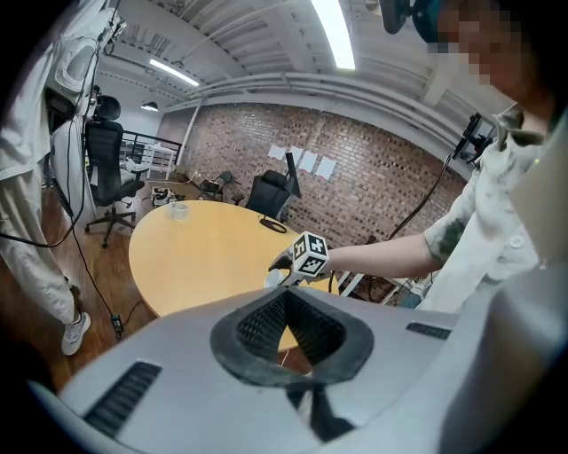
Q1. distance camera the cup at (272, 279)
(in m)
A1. 0.41m.

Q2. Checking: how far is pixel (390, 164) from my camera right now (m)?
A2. 1.40m.

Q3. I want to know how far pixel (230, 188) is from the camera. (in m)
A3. 2.61m.

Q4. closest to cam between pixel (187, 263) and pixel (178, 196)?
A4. Pixel (187, 263).

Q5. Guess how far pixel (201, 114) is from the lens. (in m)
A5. 2.95m.

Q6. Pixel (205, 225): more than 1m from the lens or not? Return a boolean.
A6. False

